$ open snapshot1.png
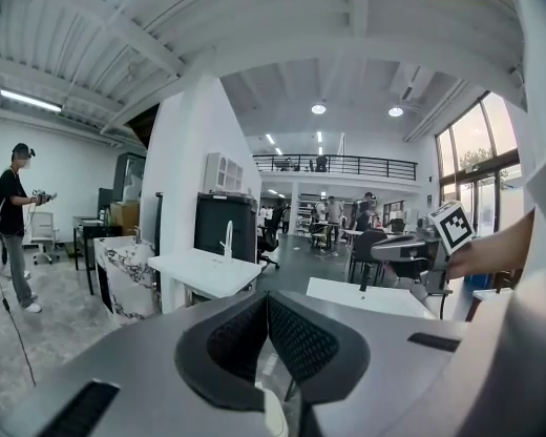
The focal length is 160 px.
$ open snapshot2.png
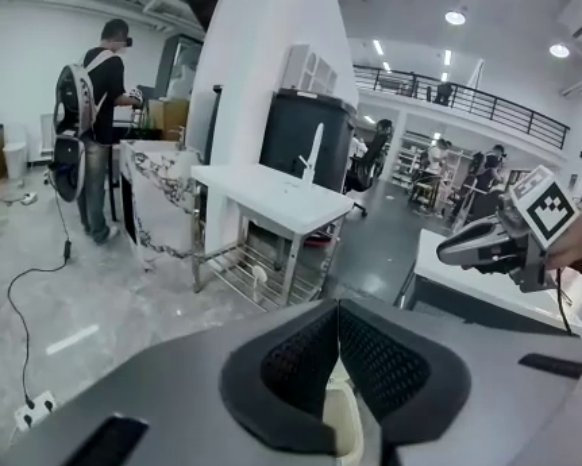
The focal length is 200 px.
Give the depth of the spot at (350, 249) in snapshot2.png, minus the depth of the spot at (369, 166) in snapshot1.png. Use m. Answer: -4.72
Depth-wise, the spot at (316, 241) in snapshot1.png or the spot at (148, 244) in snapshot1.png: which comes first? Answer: spot at (148, 244) in snapshot1.png
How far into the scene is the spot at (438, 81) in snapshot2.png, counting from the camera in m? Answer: 4.22
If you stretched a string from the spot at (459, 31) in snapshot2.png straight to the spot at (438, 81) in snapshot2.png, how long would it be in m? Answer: 1.75
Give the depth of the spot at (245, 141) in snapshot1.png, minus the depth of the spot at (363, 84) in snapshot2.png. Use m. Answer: -1.35
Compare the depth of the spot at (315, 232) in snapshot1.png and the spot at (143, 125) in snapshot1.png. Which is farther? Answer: spot at (315, 232) in snapshot1.png
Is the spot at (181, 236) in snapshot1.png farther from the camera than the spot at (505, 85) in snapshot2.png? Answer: no
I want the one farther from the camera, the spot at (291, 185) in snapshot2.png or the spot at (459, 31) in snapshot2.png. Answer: spot at (459, 31) in snapshot2.png
